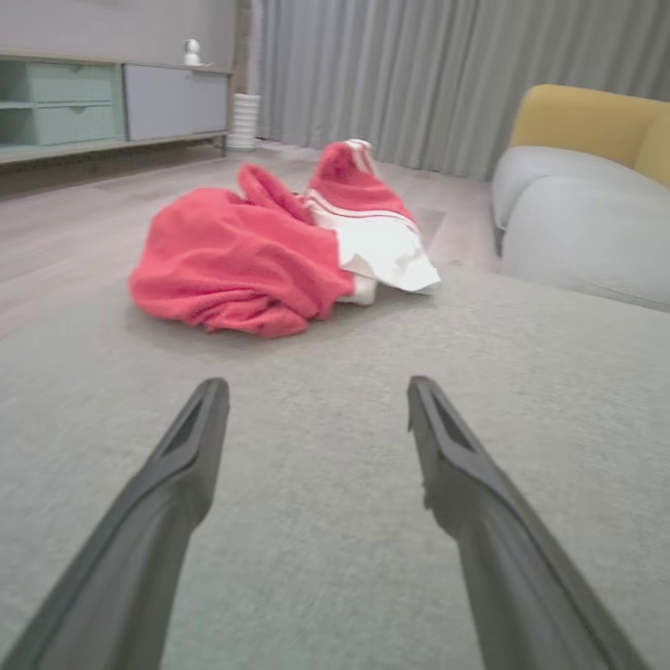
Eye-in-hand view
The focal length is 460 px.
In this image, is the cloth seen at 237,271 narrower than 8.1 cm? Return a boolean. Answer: false
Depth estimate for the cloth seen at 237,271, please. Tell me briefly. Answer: The cloth seen at 237,271 sits about 29.8 cm away.
